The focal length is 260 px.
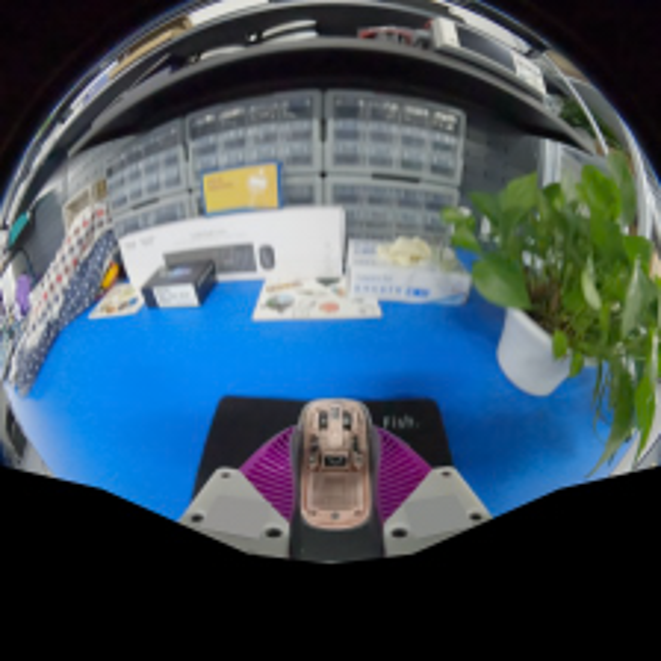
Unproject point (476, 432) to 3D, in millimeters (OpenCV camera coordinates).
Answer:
(167, 118, 245)

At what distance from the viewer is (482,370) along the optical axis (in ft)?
1.046

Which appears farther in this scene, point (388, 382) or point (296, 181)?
point (296, 181)

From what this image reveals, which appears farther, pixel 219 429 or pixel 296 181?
pixel 296 181

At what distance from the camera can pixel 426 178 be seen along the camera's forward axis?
0.435 meters

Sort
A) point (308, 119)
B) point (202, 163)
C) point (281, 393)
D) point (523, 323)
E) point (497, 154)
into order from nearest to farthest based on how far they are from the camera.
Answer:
1. point (523, 323)
2. point (281, 393)
3. point (308, 119)
4. point (202, 163)
5. point (497, 154)

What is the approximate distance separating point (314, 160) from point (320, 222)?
13.3 centimetres

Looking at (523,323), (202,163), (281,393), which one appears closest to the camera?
(523,323)

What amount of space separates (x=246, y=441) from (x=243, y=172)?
419 millimetres

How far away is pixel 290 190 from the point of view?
457 millimetres

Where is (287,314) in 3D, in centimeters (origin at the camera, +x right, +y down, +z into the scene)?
(-7.1, -2.5, 42.1)

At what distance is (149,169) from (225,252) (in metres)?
0.316

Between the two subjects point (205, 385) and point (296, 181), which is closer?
point (205, 385)

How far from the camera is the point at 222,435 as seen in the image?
0.248 meters

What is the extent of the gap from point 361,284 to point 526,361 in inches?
11.43

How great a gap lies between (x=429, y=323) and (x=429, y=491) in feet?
1.157

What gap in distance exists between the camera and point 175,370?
0.322m

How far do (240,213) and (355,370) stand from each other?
345 millimetres

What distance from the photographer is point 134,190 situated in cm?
41.4

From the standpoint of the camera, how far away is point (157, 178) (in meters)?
0.408

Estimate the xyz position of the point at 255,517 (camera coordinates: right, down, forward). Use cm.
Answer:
(-2.6, 6.5, 6.8)

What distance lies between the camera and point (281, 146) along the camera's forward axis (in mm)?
398

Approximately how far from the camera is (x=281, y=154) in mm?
409
